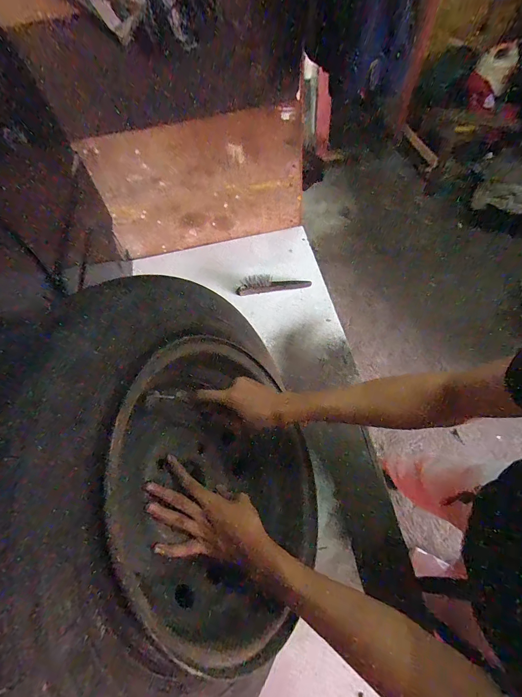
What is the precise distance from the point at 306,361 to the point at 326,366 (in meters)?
0.050

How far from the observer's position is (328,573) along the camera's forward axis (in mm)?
572

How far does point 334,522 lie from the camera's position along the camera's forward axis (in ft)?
2.030

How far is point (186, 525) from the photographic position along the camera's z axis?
0.419m

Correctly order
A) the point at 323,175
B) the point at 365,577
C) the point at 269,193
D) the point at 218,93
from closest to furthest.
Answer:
1. the point at 365,577
2. the point at 218,93
3. the point at 269,193
4. the point at 323,175

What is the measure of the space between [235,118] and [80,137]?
13.50 inches

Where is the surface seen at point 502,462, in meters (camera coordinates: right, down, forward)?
(0.574, 0.270, 0.745)

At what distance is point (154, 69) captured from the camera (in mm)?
604

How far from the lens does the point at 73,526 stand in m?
0.380

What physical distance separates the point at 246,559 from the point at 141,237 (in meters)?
0.866

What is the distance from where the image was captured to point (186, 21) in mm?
523

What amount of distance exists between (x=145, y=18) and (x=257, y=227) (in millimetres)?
521

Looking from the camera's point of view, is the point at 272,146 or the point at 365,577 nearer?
the point at 365,577

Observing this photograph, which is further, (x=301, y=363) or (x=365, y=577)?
(x=301, y=363)

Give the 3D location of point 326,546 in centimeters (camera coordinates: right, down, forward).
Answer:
(12.4, 37.5, 59.7)

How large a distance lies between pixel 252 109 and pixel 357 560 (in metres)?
0.924

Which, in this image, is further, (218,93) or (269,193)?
(269,193)

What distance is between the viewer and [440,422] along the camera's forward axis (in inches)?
16.88

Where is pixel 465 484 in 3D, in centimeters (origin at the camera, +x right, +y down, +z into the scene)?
(51.3, 34.3, 79.0)

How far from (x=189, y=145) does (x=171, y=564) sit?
838 millimetres

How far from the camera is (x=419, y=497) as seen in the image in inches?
32.71

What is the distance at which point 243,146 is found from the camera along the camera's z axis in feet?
2.490

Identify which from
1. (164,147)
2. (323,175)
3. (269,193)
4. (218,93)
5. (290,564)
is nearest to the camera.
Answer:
(290,564)
